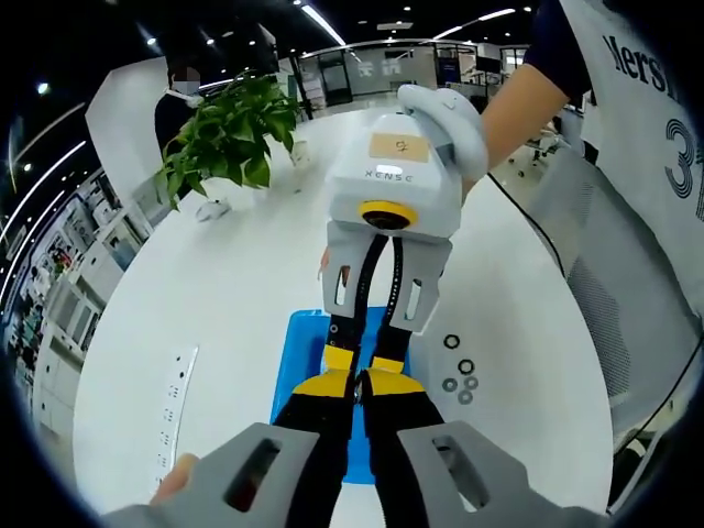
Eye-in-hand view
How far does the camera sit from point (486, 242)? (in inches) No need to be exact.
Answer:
13
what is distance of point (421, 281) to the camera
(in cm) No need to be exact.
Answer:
14
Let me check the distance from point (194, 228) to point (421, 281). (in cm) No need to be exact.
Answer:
70
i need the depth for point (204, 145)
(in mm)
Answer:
356
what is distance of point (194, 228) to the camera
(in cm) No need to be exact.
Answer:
58
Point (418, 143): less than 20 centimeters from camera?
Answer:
Yes
